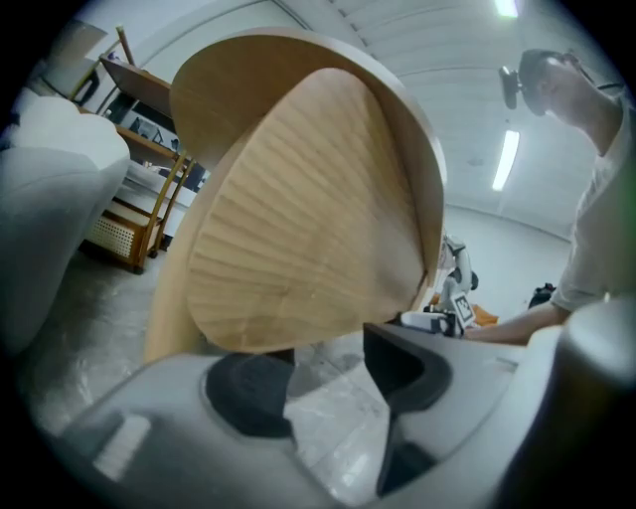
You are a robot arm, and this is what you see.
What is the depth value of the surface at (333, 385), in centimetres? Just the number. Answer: 37.5
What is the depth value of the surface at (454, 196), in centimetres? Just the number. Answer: 267.2
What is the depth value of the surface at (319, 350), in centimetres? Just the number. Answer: 54.3
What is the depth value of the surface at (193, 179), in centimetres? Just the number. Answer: 79.2
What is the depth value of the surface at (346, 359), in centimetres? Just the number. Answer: 54.8
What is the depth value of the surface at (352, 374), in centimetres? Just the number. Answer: 45.7
